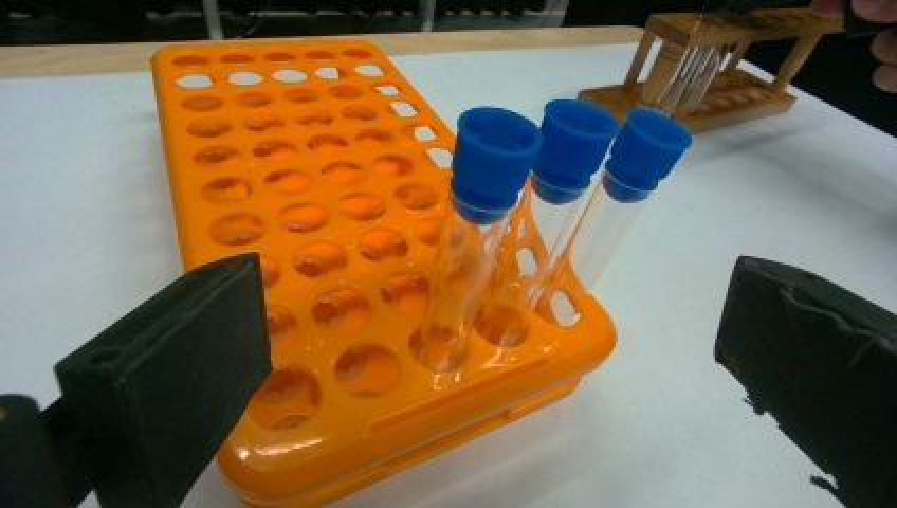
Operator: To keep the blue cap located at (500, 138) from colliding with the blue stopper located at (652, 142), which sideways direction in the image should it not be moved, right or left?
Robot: right
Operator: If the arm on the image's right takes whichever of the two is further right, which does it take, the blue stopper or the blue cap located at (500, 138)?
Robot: the blue stopper
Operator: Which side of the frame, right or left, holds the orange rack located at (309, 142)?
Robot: left
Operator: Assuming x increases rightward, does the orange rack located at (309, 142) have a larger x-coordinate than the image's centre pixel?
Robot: no
